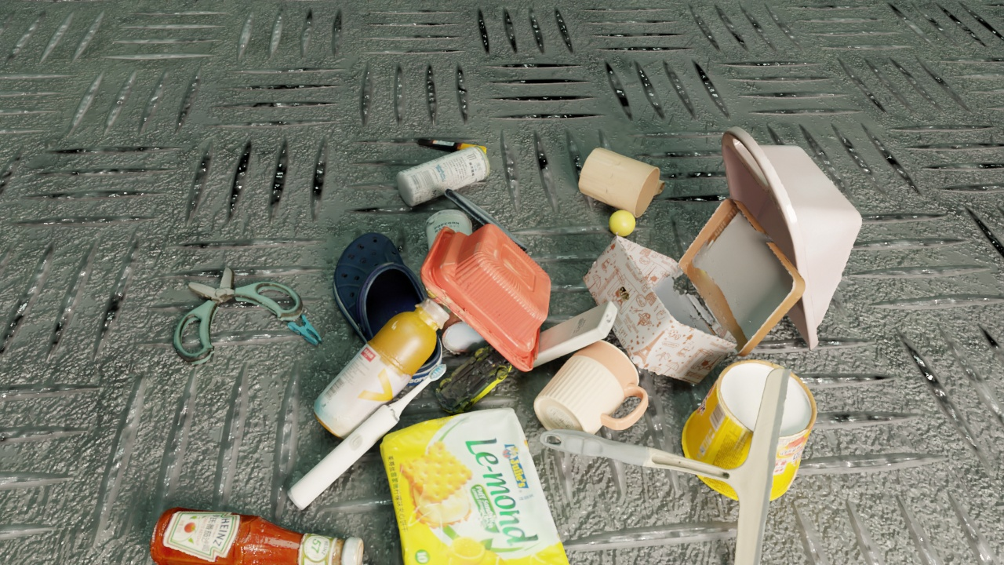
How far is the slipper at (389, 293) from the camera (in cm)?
94.8
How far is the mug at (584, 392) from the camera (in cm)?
85.3
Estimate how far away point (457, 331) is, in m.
0.957
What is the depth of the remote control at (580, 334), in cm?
90.1
